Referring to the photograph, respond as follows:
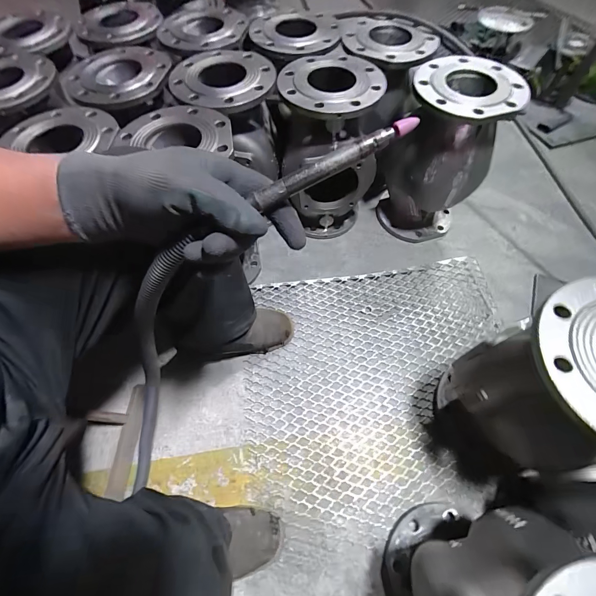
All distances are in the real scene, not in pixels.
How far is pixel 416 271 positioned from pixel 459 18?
1.213m

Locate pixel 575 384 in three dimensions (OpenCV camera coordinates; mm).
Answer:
(298, 93, 339)

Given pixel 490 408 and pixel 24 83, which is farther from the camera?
pixel 24 83

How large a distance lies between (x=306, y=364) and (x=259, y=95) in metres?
0.567

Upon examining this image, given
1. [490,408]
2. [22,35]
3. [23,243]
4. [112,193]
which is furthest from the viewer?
[22,35]

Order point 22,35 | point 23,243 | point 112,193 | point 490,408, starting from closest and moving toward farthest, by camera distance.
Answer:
point 112,193 < point 23,243 < point 490,408 < point 22,35

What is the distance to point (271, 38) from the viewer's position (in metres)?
0.676

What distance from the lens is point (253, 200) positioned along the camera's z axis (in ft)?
0.847

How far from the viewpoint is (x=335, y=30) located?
0.686 metres

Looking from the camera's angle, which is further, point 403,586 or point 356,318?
point 356,318

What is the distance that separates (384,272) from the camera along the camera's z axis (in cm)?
82.3

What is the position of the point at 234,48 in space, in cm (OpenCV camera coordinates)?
(-13.8, -54.6, 68.9)

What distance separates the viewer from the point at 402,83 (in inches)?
27.44

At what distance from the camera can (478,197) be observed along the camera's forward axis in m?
0.936

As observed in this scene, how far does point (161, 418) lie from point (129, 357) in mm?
147

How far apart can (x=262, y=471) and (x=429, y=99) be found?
782 mm

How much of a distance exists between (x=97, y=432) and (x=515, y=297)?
1.015 m

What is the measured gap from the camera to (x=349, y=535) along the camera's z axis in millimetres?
573

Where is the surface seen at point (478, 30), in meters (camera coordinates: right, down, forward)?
(0.665, -0.982, 1.156)

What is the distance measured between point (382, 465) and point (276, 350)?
0.323 m

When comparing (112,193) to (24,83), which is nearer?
(112,193)

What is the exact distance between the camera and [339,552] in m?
0.563

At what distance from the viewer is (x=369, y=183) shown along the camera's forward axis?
755 mm
